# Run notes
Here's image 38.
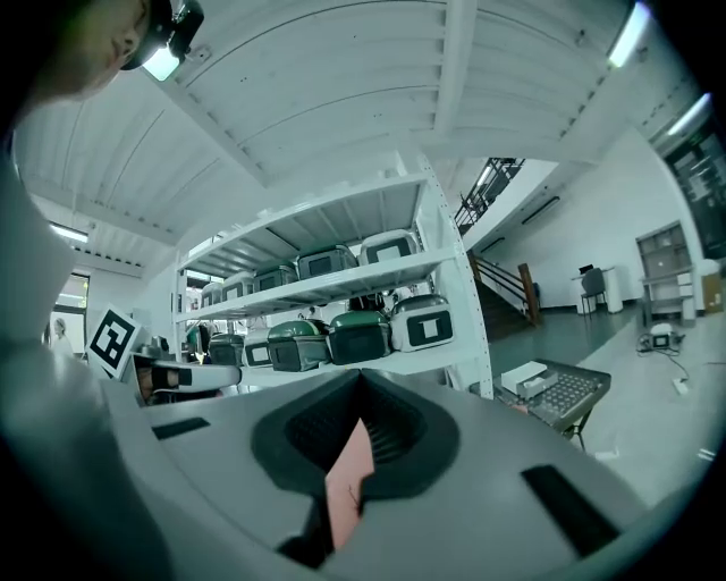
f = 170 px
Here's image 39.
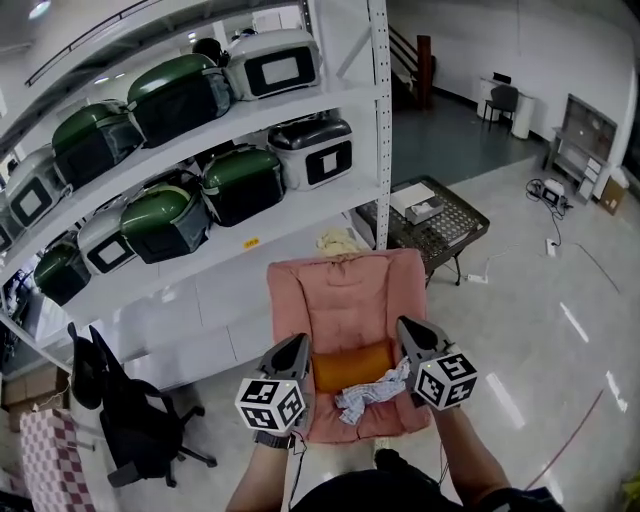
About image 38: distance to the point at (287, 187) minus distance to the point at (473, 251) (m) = -3.06
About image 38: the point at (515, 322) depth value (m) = 2.86
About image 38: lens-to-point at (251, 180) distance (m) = 1.47
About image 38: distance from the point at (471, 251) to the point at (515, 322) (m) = 2.58
